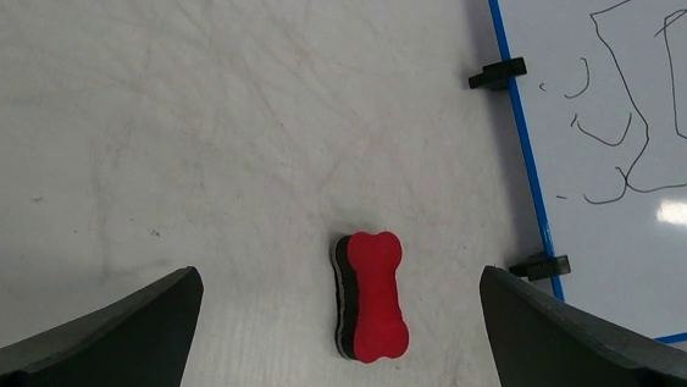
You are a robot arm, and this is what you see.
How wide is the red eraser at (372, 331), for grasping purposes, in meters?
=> 0.034m
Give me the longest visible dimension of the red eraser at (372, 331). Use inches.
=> 2.7in
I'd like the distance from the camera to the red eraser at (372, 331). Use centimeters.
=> 26.3cm
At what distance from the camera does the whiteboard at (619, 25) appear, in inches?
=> 13.7in
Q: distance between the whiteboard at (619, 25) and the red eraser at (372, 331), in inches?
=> 11.4in
